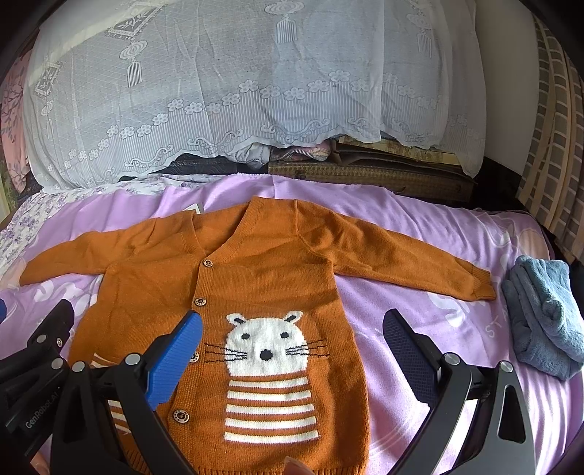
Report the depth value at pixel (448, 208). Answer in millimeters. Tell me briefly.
Somewhere near 392 millimetres.

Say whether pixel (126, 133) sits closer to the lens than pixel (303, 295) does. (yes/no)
no

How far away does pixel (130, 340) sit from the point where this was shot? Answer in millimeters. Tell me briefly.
About 168 millimetres.

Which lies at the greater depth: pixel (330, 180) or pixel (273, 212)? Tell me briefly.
I'd go with pixel (330, 180).

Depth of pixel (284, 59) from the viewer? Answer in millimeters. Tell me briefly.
407 millimetres, roughly.

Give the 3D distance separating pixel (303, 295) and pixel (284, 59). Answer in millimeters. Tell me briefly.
My estimate is 540 millimetres.

